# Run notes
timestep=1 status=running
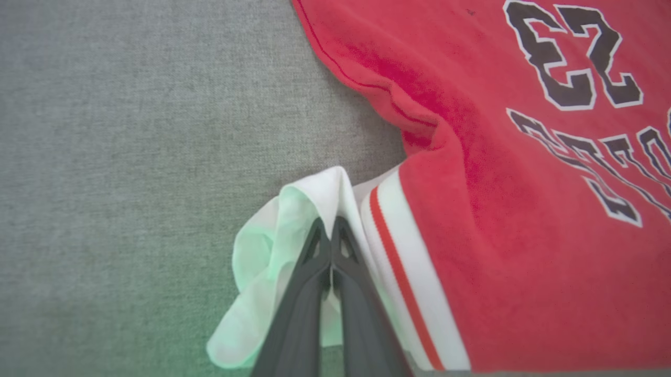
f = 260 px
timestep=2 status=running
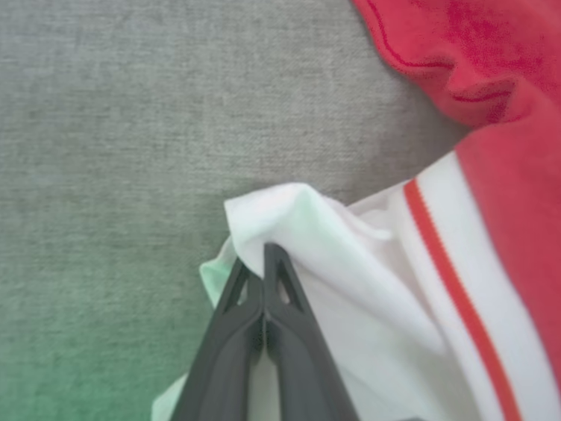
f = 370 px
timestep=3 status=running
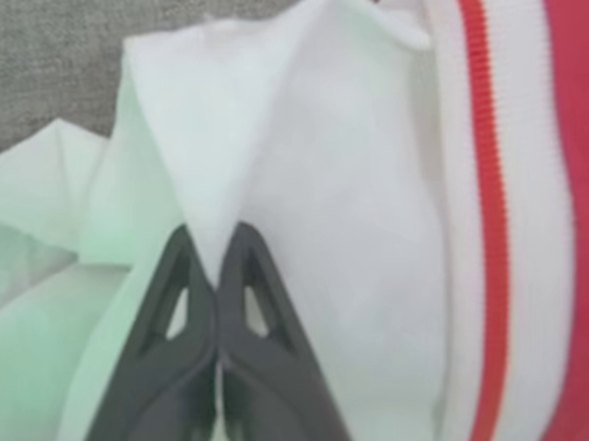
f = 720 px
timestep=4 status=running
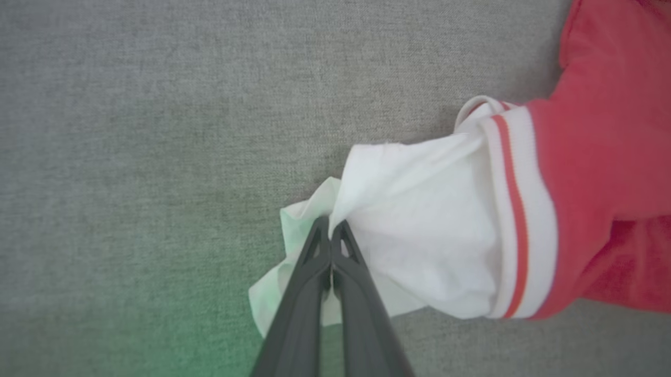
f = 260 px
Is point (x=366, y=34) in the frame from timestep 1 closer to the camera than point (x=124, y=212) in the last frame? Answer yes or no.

no

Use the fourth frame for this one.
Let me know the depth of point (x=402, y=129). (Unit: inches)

~4.4 inches

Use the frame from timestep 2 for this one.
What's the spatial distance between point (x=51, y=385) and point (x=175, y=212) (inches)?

~2.0 inches

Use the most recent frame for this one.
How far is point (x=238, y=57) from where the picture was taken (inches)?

~4.3 inches

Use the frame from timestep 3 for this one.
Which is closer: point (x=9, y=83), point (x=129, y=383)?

point (x=129, y=383)

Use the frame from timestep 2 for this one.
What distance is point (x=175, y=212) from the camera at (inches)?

~3.8 inches

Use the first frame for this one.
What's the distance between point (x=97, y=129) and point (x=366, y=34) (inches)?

~5.1 inches

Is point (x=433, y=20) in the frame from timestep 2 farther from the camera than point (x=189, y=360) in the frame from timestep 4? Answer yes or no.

yes

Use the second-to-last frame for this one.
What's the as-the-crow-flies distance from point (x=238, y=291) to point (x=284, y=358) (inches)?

~0.4 inches

